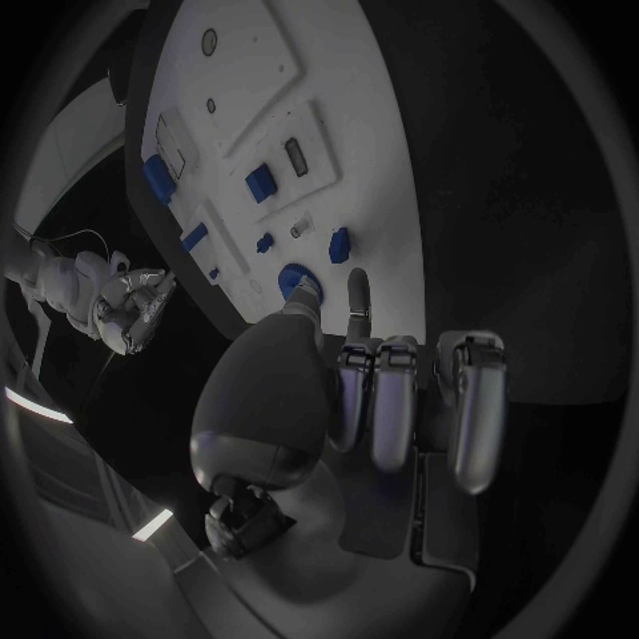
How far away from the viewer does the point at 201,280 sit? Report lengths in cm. Roughly 40.8 centimetres
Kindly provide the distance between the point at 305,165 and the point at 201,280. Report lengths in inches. Roughly 16.5 inches
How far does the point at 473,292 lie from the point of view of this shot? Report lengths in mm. Roughly 131 millimetres
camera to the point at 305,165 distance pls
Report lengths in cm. Roughly 11.9 centimetres
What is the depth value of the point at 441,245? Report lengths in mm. Roughly 125 millimetres
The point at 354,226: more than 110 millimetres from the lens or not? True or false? True
